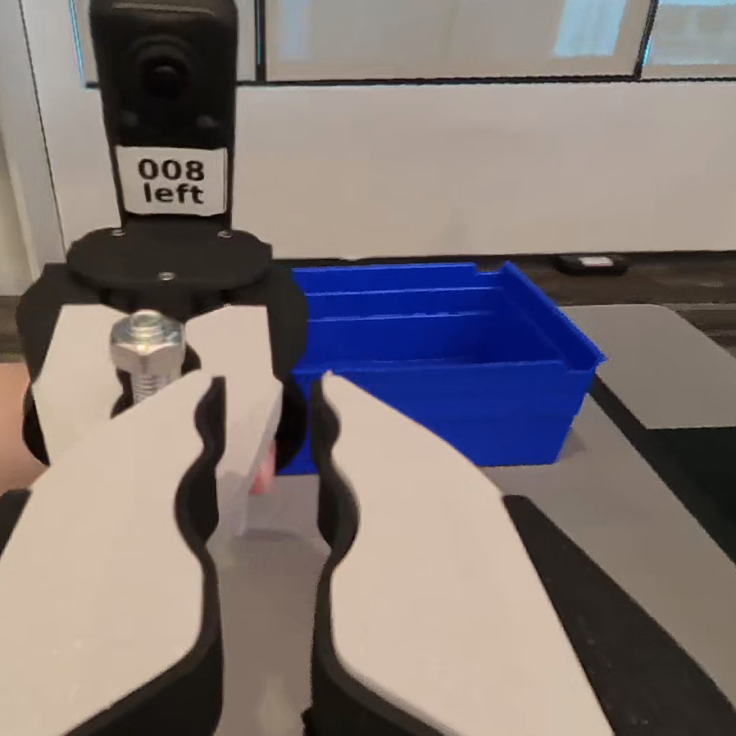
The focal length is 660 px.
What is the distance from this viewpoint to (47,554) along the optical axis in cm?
7.6

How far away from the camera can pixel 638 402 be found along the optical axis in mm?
666

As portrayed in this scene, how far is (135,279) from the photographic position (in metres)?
0.215

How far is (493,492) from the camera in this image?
97mm

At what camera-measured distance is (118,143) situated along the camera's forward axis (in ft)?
0.743

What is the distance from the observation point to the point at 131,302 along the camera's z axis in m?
0.217

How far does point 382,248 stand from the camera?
312.8 cm

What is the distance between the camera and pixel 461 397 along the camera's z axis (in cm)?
50.6
